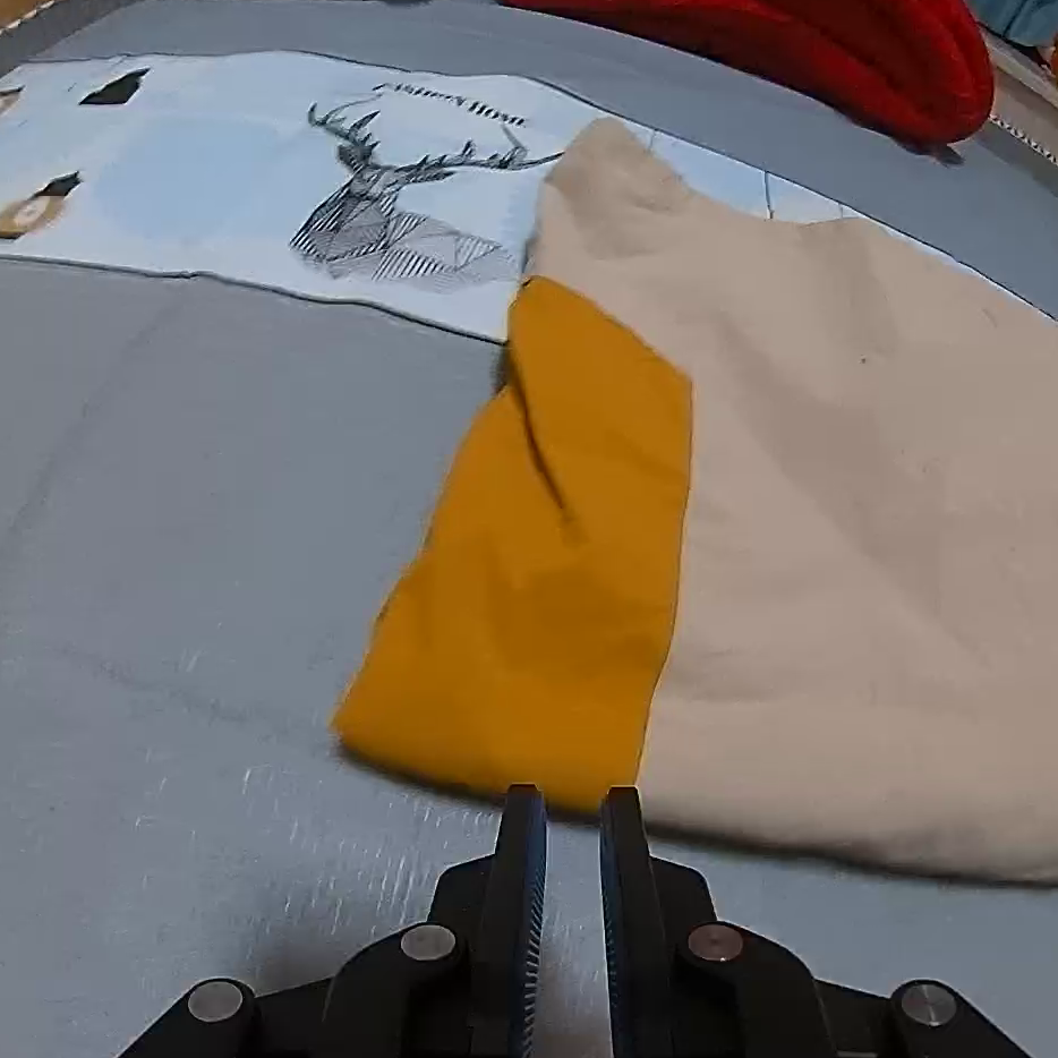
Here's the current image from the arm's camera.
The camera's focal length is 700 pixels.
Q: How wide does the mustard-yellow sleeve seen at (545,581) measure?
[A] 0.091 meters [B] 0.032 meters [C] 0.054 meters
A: A
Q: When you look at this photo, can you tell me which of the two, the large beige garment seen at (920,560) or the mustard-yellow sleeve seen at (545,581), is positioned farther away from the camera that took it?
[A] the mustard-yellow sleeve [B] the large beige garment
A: B
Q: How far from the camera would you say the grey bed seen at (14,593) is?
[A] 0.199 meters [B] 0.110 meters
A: A
